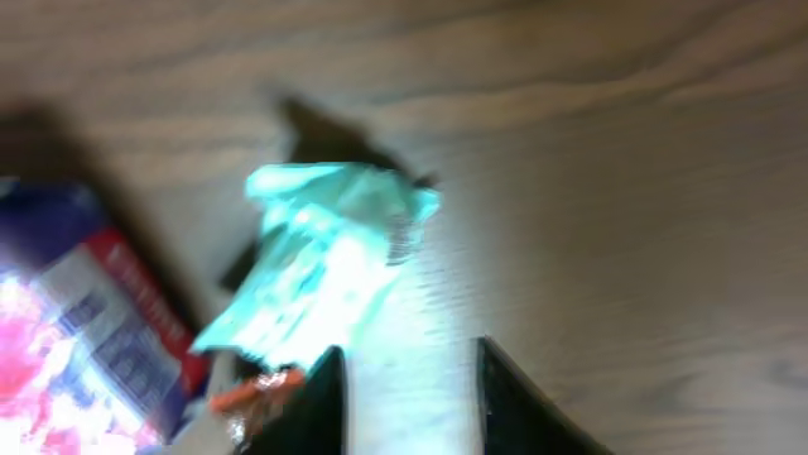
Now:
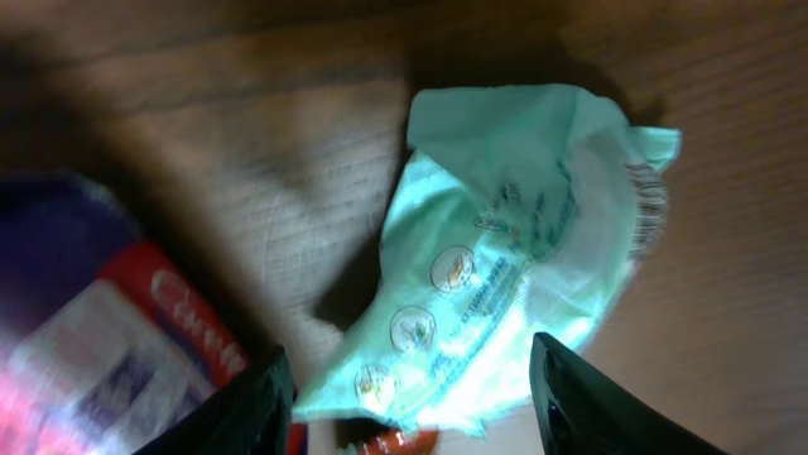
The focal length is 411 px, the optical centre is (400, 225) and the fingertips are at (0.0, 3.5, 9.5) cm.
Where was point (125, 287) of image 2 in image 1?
[95, 252]
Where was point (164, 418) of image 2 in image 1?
[110, 330]
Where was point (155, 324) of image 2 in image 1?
[111, 277]
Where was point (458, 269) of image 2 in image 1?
[294, 263]
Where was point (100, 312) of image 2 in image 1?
[79, 264]
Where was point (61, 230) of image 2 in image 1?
[61, 217]
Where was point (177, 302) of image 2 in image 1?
[128, 267]
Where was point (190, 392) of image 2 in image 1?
[127, 319]
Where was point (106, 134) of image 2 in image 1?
[94, 162]
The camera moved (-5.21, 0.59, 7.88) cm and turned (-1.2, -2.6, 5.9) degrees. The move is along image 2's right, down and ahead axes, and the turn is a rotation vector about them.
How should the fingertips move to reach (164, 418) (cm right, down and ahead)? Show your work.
In image 1: (110, 330)
Lens distortion: small
Corrected for the turn = (110, 330) rotated by (1.2, 2.6, -5.9) degrees = (150, 345)
Parallax in y = 345 - 418 = -73 px
Pixels from centre = 345 - 225 = 120 px
Depth = (focal length × move down - pixels from centre × move ahead) / parallax = (411 × 0.59 - 120 × 7.88) / (-73) = (242.49 - 945.6) / (-73) = -703.11 / (-73) = 9.6 cm
Right of the camera = (x - centre x) × depth / focal length = (164 - 400) × 9.6 / 411 = -5.5 cm
Down from the camera = (y - centre y) × depth / focal length = (418 - 225) × 9.6 / 411 = 4.5 cm
From the fingertips = (right, down, depth) - fingertips = (-5.5, 4.5, 9.6) - (0.0, 3.5, 9.5) = (-5.5, 1.0, 0.1) cm
If I closed now, would that point be between the fingertips? no
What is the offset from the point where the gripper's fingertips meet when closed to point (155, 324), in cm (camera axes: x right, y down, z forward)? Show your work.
In image 1: (111, 277)
Lens distortion: small
Corrected for the turn = (111, 277) rotated by (1.2, 2.6, -5.9) degrees = (145, 294)
Parallax in y = 294 - 324 = -30 px
Pixels from centre = 294 - 225 = 69 px
Depth = (focal length × move down - pixels from centre × move ahead) / parallax = (411 × 0.59 - 69 × 7.88) / (-30) = (242.49 - 543.72) / (-30) = -301.23 / (-30) = 10.0 cm
Right of the camera = (x - centre x) × depth / focal length = (155 - 400) × 10.0 / 411 = -6.0 cm
Down from the camera = (y - centre y) × depth / focal length = (324 - 225) × 10.0 / 411 = 2.4 cm
From the fingertips = (right, down, depth) - fingertips = (-6.0, 2.4, 10.0) - (0.0, 3.5, 9.5) = (-6.0, -1.1, 0.5) cm
If I closed now, would that point be between the fingertips? no
